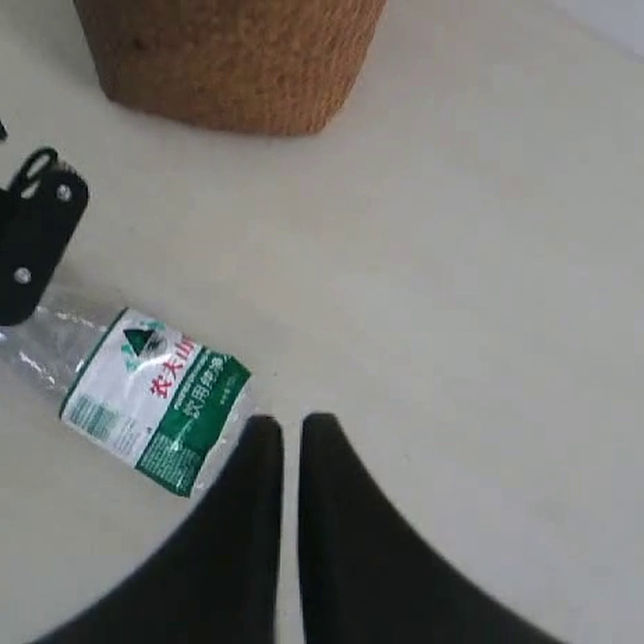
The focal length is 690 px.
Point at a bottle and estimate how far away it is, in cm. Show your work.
Location: (165, 400)
Opposite edges: (66, 423), (137, 311)
Size in pixels = sqrt((137 - 66)^2 + (423 - 311)^2) = 133 px
True size: about 7.7 cm
Depth = focal length * true size / size in pixels = 690 * 7.7 / 133 = 39.9 cm
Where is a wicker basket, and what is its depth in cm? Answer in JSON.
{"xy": [233, 52], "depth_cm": 37.9}
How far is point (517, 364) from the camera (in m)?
0.473
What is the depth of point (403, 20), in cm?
53.3
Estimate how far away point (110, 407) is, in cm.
39.4
